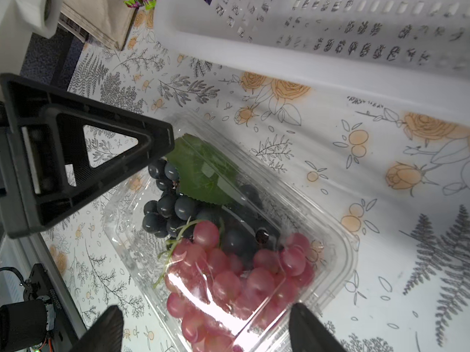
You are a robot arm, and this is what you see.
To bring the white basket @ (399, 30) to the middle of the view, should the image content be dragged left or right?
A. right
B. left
B.

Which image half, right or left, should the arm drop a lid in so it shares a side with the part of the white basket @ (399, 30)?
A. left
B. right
B.

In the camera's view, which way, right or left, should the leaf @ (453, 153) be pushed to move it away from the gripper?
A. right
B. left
A.

